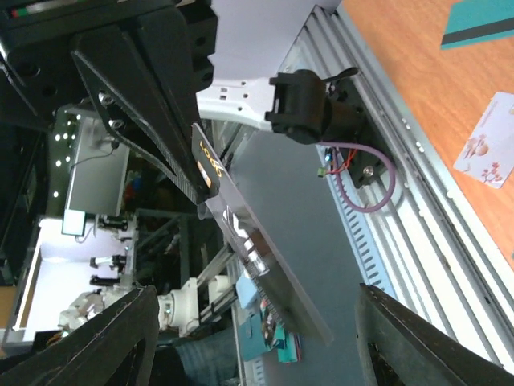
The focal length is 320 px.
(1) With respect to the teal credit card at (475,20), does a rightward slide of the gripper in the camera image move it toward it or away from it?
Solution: toward it
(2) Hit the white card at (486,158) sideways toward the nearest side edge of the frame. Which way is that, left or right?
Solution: right
